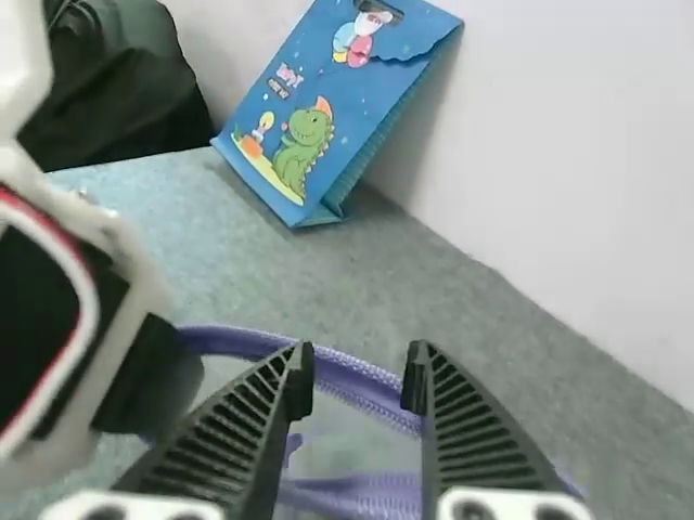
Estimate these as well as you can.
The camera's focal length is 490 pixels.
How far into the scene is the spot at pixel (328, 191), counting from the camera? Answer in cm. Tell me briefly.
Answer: 51.1 cm or so.
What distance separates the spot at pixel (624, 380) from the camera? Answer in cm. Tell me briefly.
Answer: It's roughly 41.2 cm from the lens.
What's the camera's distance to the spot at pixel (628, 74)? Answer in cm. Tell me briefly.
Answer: Its depth is about 38.0 cm.
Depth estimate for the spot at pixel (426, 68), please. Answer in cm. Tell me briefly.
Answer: The spot at pixel (426, 68) sits about 48.2 cm away.
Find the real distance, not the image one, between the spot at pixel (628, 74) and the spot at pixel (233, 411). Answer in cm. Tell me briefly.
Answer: About 40.9 cm apart.
